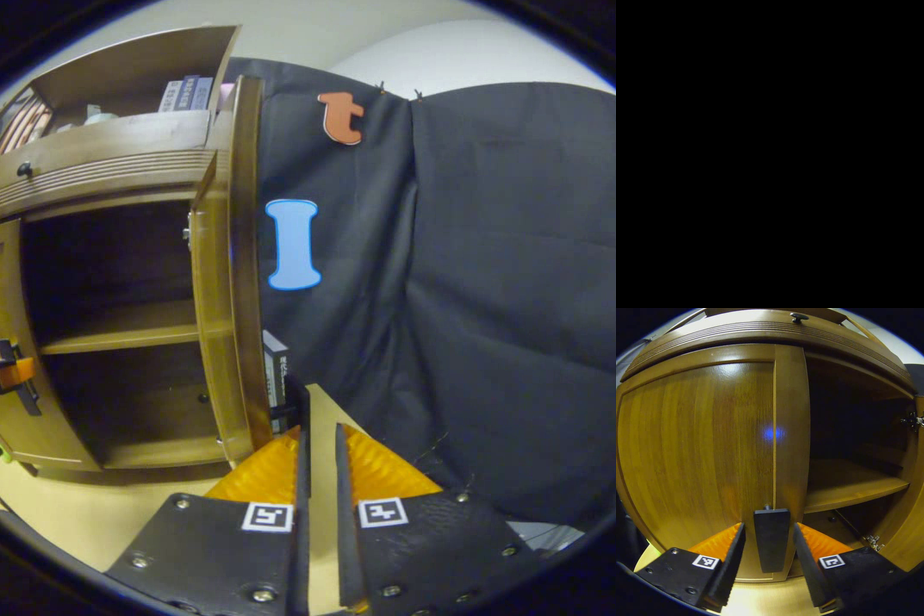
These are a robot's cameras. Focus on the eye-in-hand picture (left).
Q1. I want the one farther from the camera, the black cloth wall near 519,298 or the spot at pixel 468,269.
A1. spot at pixel 468,269

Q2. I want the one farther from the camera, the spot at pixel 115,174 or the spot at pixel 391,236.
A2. spot at pixel 391,236

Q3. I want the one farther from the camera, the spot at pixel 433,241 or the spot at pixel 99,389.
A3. spot at pixel 433,241

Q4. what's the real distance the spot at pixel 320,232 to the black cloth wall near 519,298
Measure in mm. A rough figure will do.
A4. 634

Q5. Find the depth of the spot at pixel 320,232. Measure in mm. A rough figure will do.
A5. 852

